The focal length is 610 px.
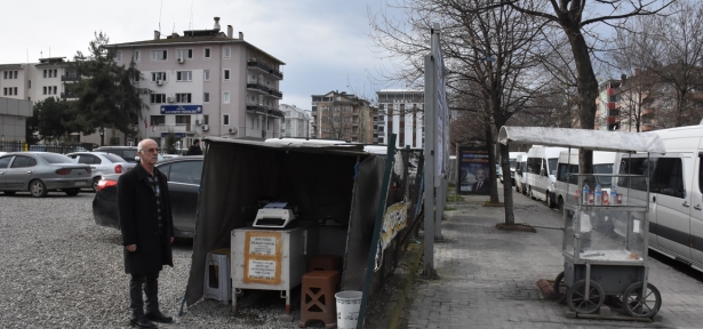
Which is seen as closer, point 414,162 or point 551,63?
point 414,162

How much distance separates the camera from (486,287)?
29.7 ft

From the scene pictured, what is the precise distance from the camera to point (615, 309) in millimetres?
7561

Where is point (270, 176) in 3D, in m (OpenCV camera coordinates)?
(-1.17, 0.17, 8.73)

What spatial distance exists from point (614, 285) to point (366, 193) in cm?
323

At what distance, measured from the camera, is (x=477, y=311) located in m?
7.61

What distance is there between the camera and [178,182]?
10.9m

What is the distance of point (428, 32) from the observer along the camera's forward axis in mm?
17974

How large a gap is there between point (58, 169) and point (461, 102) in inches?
569

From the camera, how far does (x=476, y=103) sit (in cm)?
2247

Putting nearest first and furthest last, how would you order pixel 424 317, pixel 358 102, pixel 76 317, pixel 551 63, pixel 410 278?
pixel 76 317, pixel 424 317, pixel 410 278, pixel 551 63, pixel 358 102

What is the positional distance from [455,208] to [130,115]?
5701 cm

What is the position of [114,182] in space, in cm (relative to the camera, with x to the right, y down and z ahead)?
(-430, 32, 1103)

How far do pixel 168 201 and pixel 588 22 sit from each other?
406 inches

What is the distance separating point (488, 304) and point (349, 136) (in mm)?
61965

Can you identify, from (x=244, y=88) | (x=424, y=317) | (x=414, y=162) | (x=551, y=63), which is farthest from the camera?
(x=244, y=88)

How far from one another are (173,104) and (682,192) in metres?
69.4

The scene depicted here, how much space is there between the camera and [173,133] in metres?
72.5

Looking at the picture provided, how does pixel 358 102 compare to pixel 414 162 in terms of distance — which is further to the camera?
pixel 358 102

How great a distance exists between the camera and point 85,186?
67.5ft

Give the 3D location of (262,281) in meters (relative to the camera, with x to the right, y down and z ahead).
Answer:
(-1.00, 1.31, 6.79)

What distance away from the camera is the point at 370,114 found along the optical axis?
82.0 ft

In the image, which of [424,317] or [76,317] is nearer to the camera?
[76,317]
